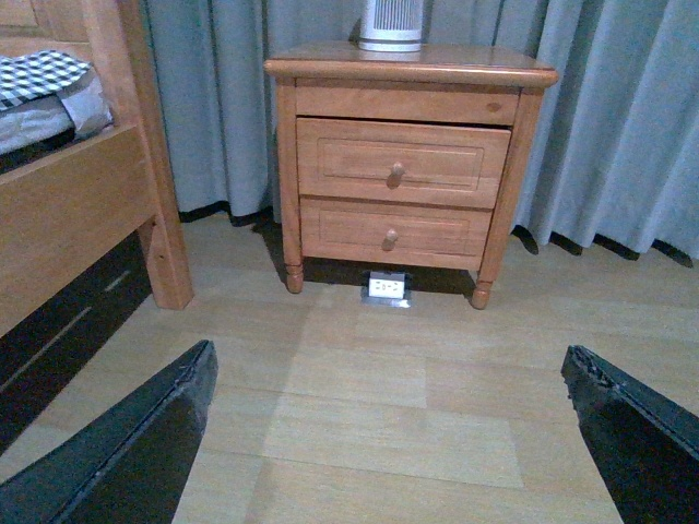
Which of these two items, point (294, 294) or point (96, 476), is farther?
point (294, 294)

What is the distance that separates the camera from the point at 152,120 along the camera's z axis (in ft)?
2.364

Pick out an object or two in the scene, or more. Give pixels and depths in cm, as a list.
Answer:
- pale wooden floor (382,427): 69.9 cm

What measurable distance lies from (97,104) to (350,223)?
47.8 cm

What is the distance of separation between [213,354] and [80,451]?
0.036 metres

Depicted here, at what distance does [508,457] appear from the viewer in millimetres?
655

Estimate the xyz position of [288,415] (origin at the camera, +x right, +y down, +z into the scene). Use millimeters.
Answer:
(-99, 242, 715)

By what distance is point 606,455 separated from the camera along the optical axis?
0.086m

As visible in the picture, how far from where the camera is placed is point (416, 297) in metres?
1.003

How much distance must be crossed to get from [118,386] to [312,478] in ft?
1.263

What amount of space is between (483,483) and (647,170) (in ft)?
2.811

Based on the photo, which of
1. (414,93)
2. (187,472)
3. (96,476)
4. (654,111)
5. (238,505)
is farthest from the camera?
(654,111)

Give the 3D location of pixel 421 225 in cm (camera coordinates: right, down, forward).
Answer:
(14.3, -8.5, 86.6)

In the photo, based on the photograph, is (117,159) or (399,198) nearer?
(117,159)

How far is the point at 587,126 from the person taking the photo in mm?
1005

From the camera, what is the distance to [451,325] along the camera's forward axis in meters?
0.919

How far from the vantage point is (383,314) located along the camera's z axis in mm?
948

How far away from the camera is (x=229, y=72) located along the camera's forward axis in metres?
0.989
